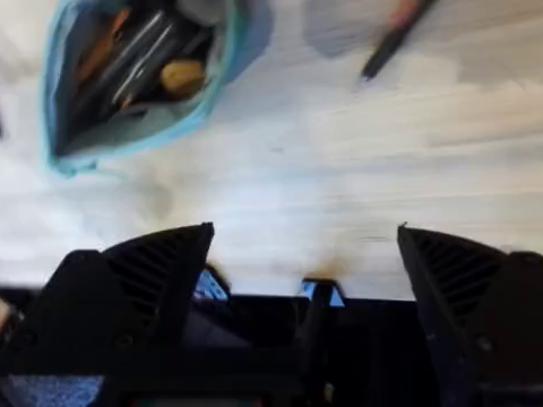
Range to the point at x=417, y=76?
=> 11.3 inches
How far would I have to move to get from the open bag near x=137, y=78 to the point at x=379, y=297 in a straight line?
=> 14.4 inches
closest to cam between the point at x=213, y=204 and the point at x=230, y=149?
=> The point at x=230, y=149
